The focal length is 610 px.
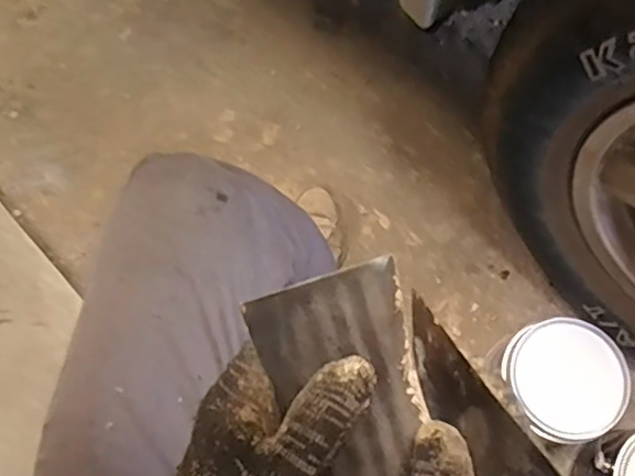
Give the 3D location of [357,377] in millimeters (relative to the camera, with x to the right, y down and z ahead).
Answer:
(17, 61, 264)

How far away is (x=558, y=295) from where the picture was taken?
35.31 inches

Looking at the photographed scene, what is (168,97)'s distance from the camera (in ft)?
3.37

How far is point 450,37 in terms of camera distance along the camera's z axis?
3.417 feet

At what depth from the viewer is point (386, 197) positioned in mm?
979

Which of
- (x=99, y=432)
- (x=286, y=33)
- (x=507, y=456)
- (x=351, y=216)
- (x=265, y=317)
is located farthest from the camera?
(x=286, y=33)

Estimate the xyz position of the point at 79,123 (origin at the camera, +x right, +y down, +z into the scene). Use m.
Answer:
(-0.374, -0.180, 1.008)

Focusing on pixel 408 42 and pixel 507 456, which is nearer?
pixel 507 456

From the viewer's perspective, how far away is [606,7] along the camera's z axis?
0.47 metres

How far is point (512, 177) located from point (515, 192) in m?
0.03

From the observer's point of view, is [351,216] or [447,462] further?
[351,216]

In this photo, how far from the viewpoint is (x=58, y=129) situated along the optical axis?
3.287ft

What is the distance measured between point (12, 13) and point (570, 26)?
909 mm

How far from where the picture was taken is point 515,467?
209 millimetres

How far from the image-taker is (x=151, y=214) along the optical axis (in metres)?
0.42

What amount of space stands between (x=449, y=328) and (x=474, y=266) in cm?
10.5

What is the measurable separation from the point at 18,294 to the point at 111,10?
1.816 ft

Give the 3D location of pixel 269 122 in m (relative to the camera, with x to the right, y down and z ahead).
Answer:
(-0.078, -0.190, 1.023)

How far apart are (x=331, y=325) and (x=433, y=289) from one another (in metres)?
0.67

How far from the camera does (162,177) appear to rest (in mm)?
436

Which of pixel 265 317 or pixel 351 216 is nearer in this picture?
pixel 265 317

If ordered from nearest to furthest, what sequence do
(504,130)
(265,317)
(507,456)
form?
1. (507,456)
2. (265,317)
3. (504,130)

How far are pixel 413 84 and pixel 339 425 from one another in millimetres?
831
